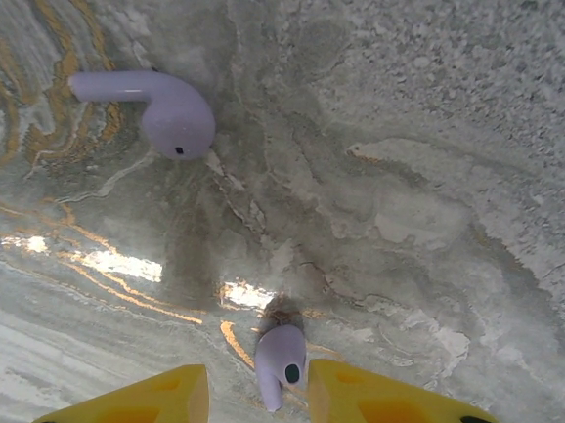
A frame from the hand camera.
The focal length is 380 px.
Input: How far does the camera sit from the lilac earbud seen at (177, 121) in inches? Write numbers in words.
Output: Three inches
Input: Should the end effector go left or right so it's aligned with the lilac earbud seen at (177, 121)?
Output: Left
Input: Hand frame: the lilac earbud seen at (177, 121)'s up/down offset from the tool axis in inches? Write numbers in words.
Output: Up two inches
